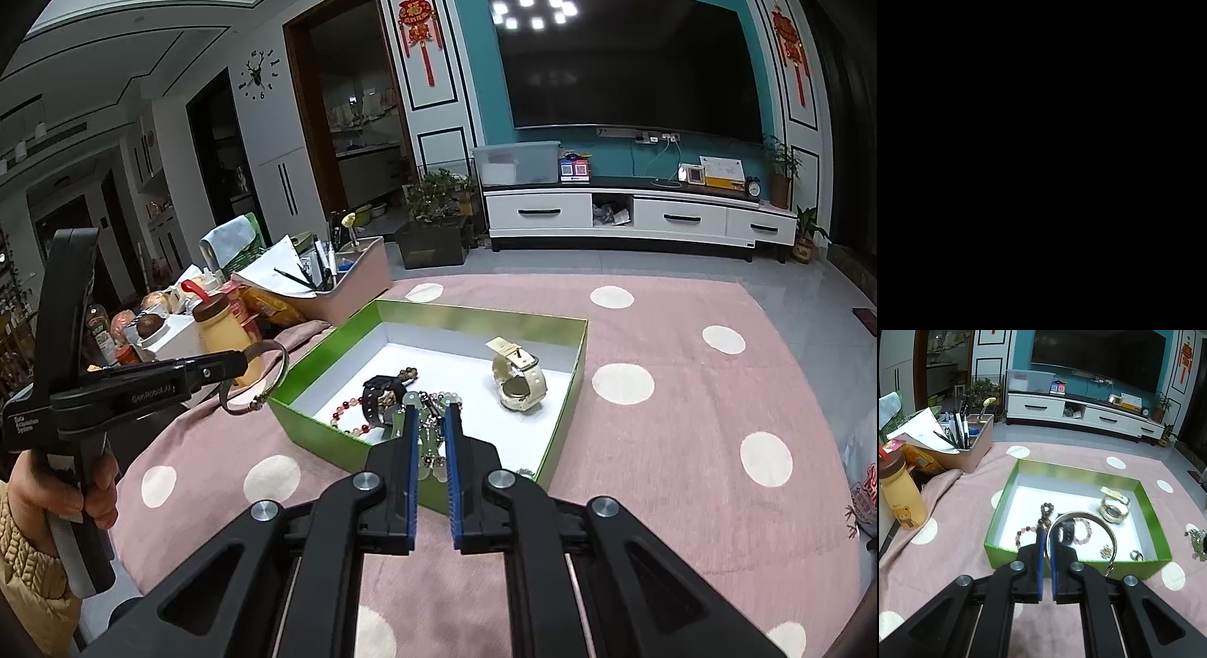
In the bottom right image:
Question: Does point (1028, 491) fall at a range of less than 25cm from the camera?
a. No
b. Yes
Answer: a

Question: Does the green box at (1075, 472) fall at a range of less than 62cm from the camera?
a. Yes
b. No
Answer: a

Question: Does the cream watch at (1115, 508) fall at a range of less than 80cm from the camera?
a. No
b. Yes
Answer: b

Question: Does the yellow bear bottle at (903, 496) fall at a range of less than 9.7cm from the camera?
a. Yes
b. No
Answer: b

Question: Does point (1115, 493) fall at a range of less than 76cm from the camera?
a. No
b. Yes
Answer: b

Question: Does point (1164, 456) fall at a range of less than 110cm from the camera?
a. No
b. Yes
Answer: a

